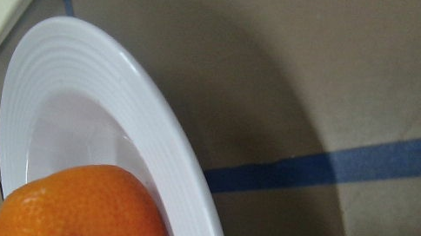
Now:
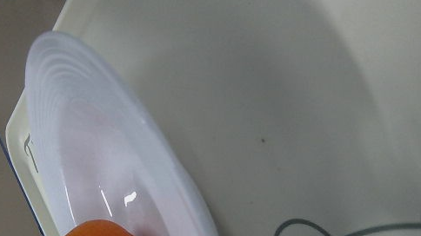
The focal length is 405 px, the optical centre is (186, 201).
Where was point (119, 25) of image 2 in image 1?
out of view
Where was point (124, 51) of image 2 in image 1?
out of view
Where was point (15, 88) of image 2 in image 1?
out of view
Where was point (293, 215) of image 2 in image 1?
out of view
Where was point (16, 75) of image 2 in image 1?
out of view
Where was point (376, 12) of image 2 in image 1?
out of view
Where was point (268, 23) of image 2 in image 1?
out of view
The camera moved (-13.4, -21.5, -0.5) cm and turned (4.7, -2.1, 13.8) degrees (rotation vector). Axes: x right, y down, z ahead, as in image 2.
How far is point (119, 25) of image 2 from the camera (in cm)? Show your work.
In image 1: out of view, so can't triangulate
Depth by eye: about 21.0 cm
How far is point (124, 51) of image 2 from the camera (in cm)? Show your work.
In image 1: out of view, so can't triangulate
Depth by eye: about 21.4 cm
